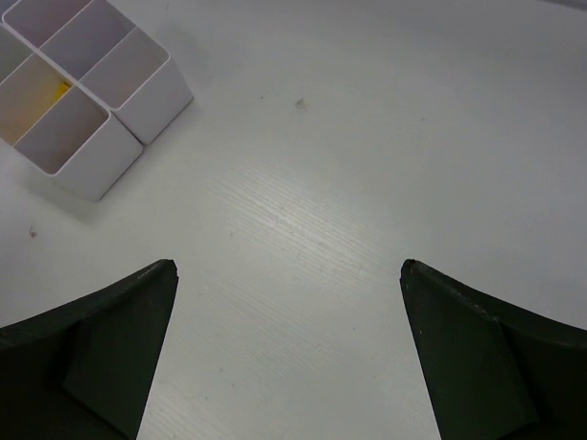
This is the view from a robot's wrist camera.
Does the tray @ 89,173 fall at a range of less than 22 inches from the camera? (Y/N)
Y

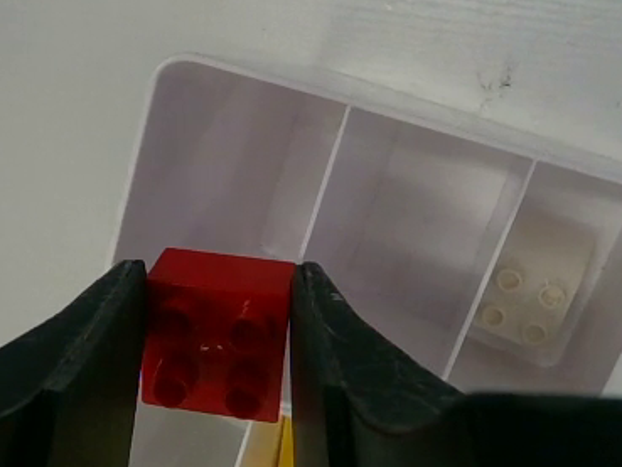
Does the red lego @ 218,331 fall at a range of less than 10 inches from the camera? (Y/N)
Y

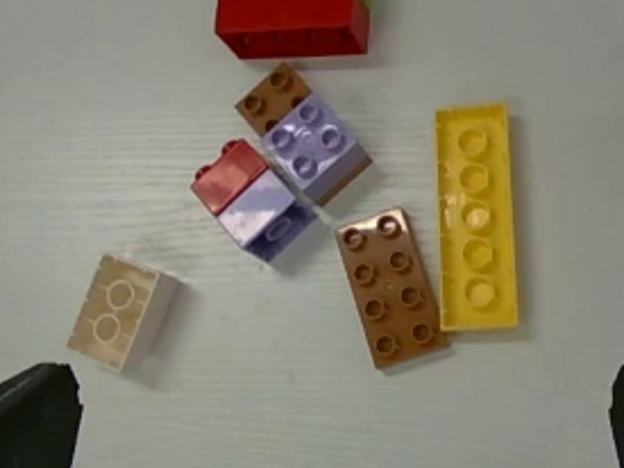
Does point 350,353 fall at a range of less than 20 inches from the camera? (Y/N)
Y

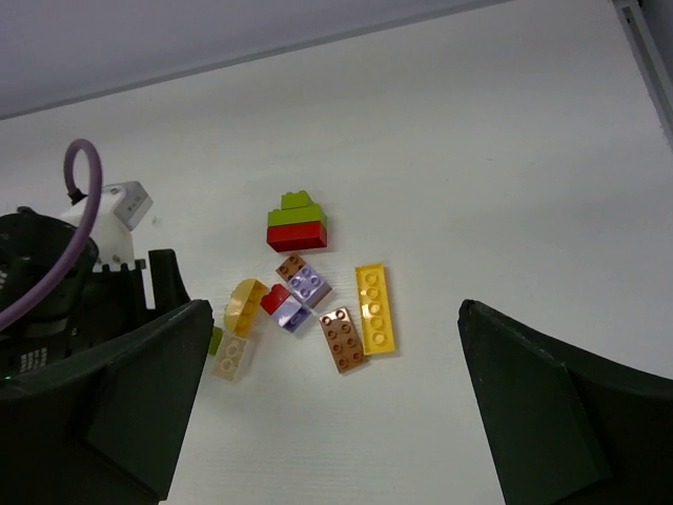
Does the yellow plate @ 375,305 fall at a range of less than 7.2 inches from the camera? (Y/N)
N

